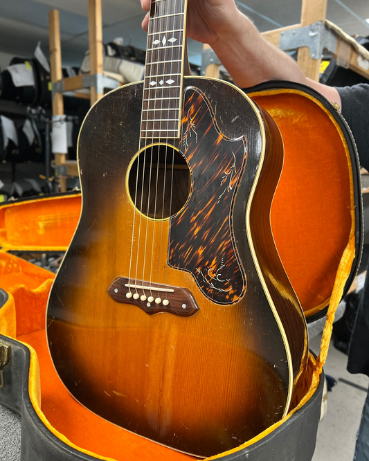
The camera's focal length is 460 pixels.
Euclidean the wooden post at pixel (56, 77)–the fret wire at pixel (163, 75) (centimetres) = 195.0
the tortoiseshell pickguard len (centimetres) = 30.6
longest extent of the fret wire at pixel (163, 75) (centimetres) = 5.8
